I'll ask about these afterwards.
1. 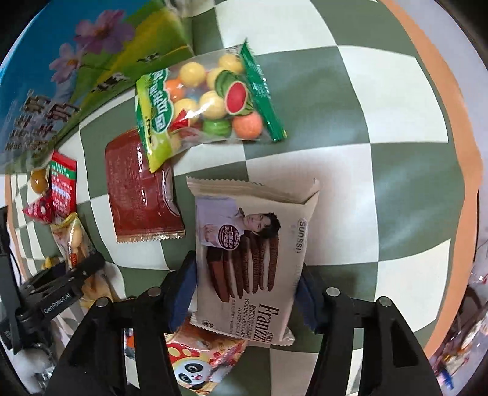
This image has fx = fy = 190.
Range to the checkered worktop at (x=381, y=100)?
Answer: 76 millimeters
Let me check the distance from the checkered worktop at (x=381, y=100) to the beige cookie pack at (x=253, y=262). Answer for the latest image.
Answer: 121 millimeters
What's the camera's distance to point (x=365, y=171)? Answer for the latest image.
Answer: 85 millimeters
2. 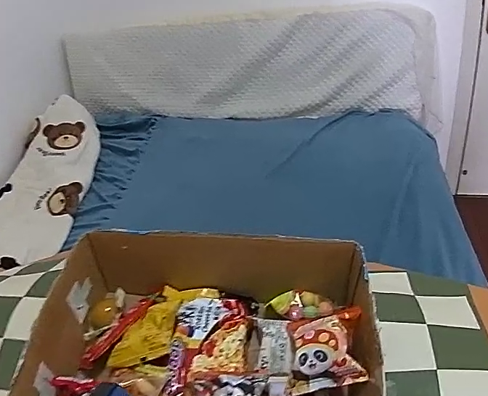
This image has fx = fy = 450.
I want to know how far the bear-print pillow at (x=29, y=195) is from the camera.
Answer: 1397 millimeters
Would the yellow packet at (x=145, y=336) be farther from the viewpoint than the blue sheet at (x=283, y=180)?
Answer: no
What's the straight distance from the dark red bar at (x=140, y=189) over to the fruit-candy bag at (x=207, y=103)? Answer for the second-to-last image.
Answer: 72 millimeters
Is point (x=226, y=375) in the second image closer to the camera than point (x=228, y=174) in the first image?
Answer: no
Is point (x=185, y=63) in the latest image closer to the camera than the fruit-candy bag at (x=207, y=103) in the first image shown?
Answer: no
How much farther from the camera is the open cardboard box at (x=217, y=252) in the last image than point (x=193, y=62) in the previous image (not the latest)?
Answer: 425 millimeters
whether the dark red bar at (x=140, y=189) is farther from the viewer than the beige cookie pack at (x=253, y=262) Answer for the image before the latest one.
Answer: yes
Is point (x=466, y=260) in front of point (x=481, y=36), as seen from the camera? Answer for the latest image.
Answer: yes
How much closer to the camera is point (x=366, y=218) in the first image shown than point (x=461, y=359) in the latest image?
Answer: 368 millimeters
